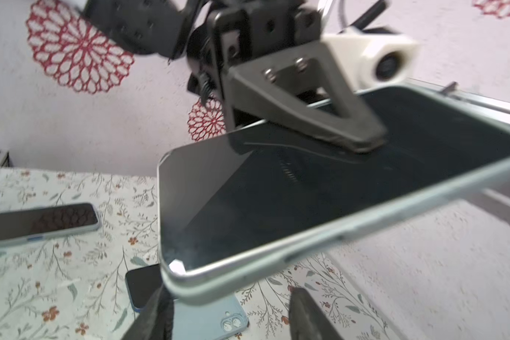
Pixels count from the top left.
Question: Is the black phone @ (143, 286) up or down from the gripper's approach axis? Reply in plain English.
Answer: To aim directly at the black phone @ (143, 286), the end effector must shift, in its own frame, down.

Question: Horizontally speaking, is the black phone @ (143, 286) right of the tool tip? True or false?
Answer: false

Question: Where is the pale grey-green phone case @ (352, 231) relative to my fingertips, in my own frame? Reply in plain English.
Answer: 1.6 inches to the right, 1.2 inches up and 0.1 inches forward from the fingertips.

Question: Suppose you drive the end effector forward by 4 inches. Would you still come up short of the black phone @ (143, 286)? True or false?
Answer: true

